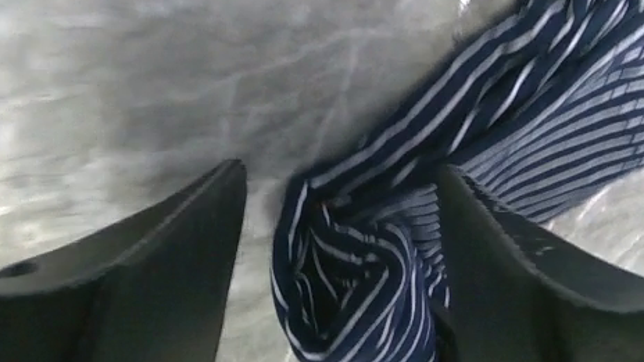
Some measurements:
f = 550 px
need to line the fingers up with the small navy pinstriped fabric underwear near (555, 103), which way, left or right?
right
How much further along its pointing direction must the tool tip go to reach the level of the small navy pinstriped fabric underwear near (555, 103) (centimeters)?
3.3 centimeters
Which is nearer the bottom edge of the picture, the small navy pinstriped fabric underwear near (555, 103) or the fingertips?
the fingertips
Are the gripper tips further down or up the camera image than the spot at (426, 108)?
down
